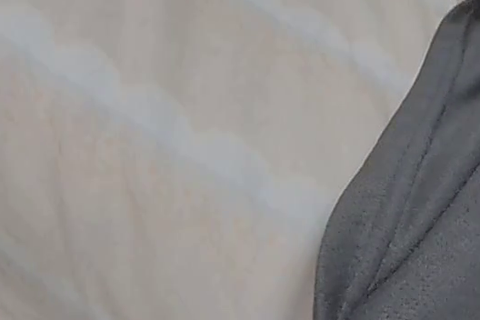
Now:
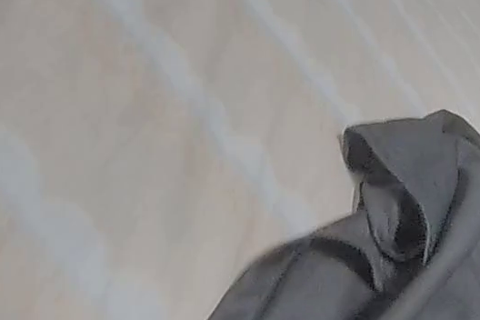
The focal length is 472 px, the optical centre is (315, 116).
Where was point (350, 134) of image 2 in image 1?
out of view
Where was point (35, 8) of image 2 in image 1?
out of view
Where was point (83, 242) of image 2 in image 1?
[323, 24]
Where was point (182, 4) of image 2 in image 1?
out of view
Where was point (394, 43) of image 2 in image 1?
out of view
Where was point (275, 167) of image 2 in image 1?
out of view
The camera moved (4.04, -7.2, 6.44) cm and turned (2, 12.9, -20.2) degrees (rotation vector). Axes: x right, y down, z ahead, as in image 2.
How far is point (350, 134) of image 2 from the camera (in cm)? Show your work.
Same point in image 1: out of view, so can't triangulate
Depth by eye ~ 22.8 cm
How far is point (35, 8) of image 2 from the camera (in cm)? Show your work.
Same point in image 1: out of view, so can't triangulate
Depth by eye ~ 14.6 cm
